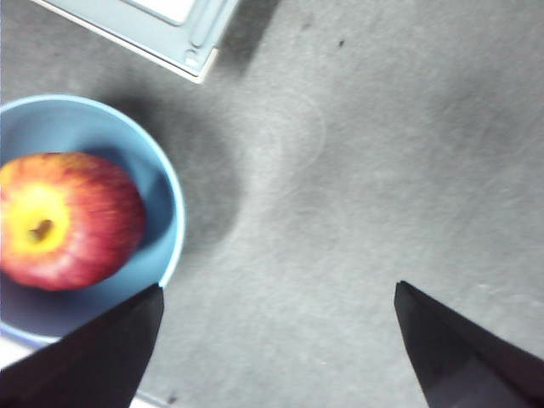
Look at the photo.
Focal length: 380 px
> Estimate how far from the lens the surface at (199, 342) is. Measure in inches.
9.7
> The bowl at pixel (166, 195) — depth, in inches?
9.1
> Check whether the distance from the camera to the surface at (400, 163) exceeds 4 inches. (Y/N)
Y.
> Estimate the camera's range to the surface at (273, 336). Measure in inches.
9.7
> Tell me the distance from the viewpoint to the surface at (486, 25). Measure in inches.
9.5
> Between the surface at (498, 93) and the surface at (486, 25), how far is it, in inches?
1.7
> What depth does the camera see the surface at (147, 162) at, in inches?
8.9
